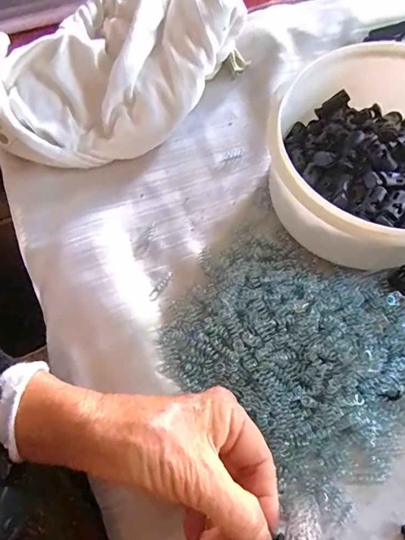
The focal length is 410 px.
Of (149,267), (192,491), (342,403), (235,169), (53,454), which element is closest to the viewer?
(192,491)

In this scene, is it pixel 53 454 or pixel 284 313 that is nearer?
pixel 53 454

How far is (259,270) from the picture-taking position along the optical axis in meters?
0.321

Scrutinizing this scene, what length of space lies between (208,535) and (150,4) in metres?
0.398

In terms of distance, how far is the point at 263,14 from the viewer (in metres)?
0.434

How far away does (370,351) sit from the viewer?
29.2 centimetres

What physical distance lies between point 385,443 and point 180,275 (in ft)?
0.612

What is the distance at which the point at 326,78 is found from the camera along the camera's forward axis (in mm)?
327

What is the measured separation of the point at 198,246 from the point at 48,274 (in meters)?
0.121

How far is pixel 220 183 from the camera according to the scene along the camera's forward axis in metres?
0.367

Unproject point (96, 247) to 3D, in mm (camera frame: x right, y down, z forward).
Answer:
(-85, -16, 323)

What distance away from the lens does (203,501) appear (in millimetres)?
194

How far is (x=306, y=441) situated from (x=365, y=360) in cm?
6.8

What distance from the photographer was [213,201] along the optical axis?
1.176 ft

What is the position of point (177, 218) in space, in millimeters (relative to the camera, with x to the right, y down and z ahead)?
(-22, -43, 352)

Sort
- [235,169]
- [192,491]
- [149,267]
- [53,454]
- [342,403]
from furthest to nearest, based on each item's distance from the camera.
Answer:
1. [235,169]
2. [149,267]
3. [342,403]
4. [53,454]
5. [192,491]

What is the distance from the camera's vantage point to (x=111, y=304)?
0.306 metres

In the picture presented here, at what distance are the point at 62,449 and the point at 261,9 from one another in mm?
446

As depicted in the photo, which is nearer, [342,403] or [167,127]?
[342,403]

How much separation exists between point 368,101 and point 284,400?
0.827ft

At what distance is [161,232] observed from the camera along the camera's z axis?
13.58 inches

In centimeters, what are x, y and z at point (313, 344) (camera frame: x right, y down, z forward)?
(7.6, 5.3, 29.0)
